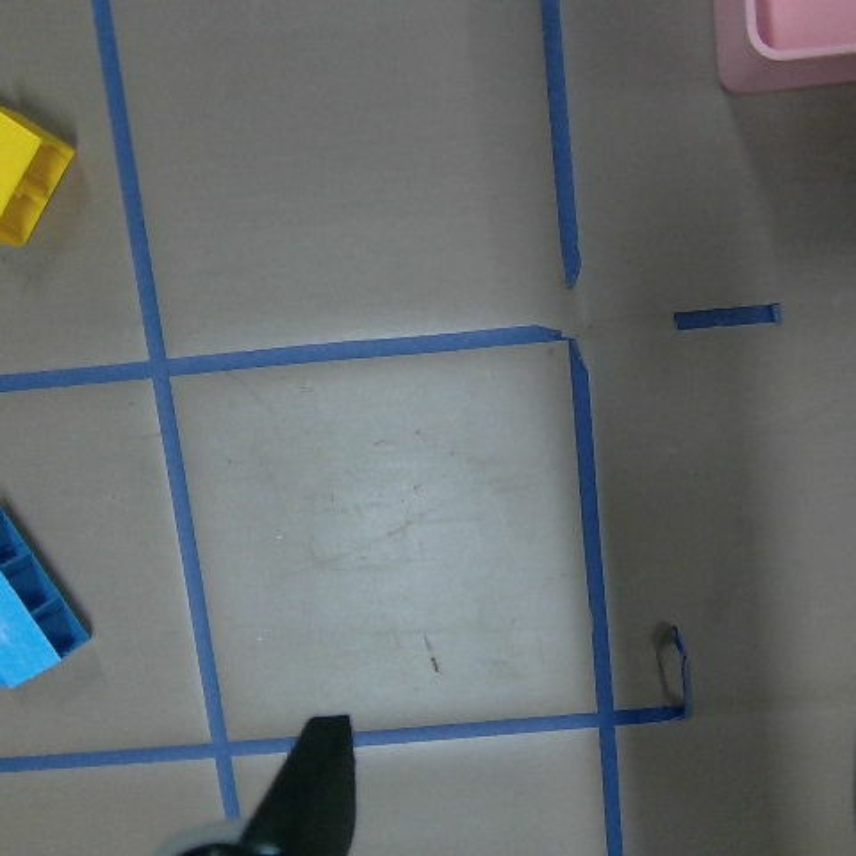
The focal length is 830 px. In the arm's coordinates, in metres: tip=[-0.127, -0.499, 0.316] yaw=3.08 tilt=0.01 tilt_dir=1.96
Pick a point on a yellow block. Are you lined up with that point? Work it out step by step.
Yellow block: at (20, 161)
Spot straight below the gripper: (569, 460)
Offset right in the image ≈ -0.282 m
Offset up in the image ≈ 0.169 m
Image right, in the arm's axes = (cos(yaw), sin(yaw)) = (cos(3.08), sin(3.08)) = (-0.998, 0.062)
Image up, in the arm's axes = (-sin(yaw), cos(yaw)) = (-0.062, -0.998)
Move = offset right × image right + offset up × image up = -0.282 × (-0.998, 0.062) + 0.169 × (-0.062, -0.998) = (0.271, -0.186) m
New position = tip + move = (-0.127, -0.499) + (0.271, -0.186) = (0.144, -0.685) m
Distance to move = √(0.271² + (-0.186)²) = 0.329 m
Lined up (within 0.02 m)? 0.329 ≥ 0.02, so no
